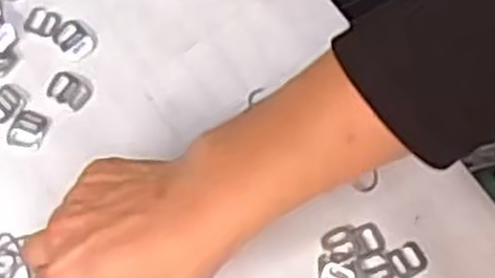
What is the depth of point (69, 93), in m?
0.472
